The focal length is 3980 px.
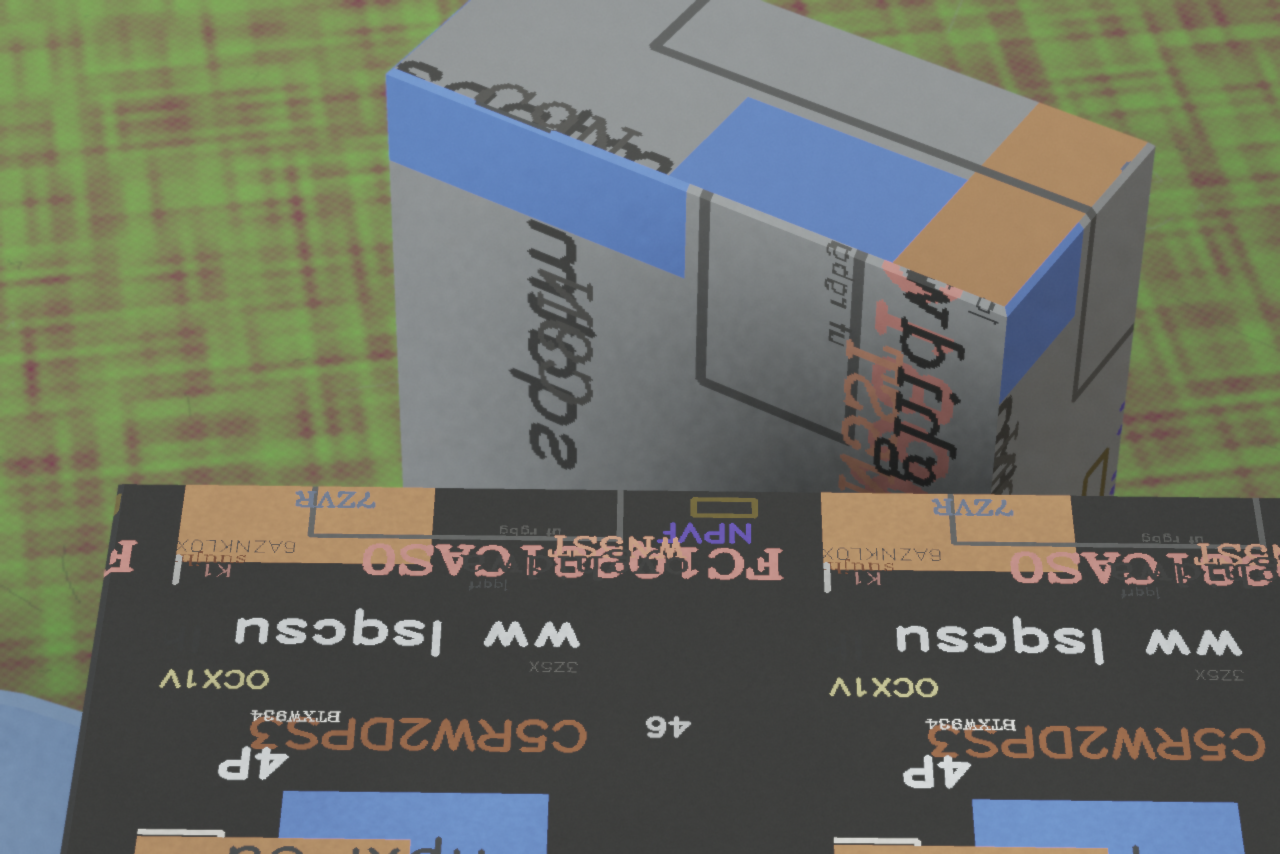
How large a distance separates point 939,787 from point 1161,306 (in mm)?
396

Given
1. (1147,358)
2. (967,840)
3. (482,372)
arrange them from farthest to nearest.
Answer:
(1147,358), (482,372), (967,840)

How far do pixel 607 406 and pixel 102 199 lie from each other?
0.28m

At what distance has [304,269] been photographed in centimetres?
77.3

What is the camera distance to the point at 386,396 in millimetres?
745

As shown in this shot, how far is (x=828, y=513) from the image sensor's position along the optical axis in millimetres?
411

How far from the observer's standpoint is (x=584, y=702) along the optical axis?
0.39m

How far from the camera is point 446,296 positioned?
542 mm

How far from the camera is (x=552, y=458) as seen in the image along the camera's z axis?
55.0 centimetres

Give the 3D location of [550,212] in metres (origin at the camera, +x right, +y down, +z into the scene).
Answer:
(-0.012, -0.028, 0.521)

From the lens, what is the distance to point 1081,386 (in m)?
0.52

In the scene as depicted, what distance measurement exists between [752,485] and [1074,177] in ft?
0.20

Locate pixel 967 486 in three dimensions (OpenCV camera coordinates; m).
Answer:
(0.042, 0.008, 0.508)

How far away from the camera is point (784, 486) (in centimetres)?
52.7

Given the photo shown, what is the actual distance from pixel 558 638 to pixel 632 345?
0.14 meters

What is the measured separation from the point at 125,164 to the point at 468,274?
0.27 metres

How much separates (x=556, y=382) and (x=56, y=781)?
0.14 metres

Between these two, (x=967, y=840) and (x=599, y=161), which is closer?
(x=967, y=840)

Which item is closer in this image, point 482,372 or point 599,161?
point 599,161

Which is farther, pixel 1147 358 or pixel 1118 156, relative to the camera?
pixel 1147 358

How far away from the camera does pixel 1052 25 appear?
83.5 cm

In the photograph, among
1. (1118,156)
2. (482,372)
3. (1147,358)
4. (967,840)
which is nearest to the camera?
(967,840)

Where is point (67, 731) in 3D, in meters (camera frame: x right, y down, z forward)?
(-0.091, 0.048, 0.630)
